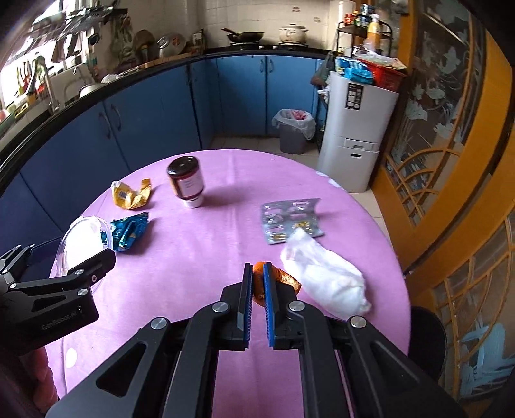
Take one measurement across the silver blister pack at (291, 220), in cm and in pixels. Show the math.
Physical size ≈ 7.4 cm
Opposite edges: (261, 224), (317, 217)
Size in the image = √((317 − 261)² + (224 − 217)²) = 56 px
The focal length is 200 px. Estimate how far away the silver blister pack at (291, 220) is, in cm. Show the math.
Distance from the camera = focal length × physical size ÷ size in the image = 200 × 7.4 ÷ 56 = 26.4 cm
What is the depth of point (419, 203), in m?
0.675
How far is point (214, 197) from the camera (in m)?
0.285
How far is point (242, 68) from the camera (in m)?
1.153
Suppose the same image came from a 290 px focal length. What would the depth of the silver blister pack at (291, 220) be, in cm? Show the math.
Distance from the camera = focal length × physical size ÷ size in the image = 290 × 7.4 ÷ 56 = 38.3 cm
